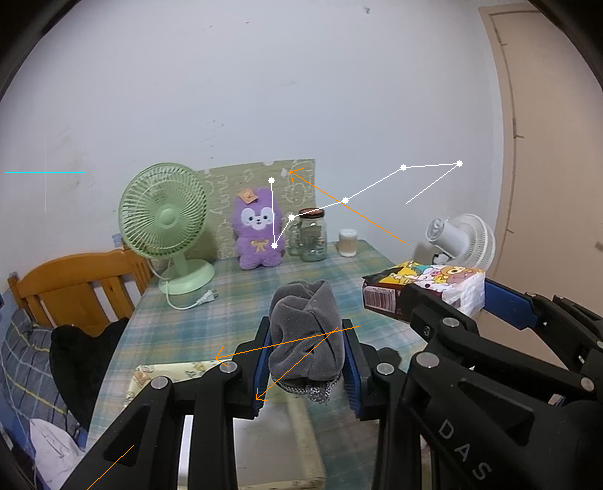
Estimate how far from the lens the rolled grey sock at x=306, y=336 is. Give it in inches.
3.5 inches
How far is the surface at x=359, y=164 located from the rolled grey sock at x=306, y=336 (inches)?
28.5 inches
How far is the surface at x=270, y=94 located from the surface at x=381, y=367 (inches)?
27.9 inches
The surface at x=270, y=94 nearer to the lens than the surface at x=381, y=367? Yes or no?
no
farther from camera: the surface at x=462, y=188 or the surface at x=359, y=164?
the surface at x=462, y=188
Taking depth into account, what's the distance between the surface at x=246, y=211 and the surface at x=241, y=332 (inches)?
13.3 inches
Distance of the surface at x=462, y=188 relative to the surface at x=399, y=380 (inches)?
43.8 inches
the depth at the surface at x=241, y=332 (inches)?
16.4 inches
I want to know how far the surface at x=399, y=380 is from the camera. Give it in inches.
2.5 inches
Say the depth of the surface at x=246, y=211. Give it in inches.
24.0 inches
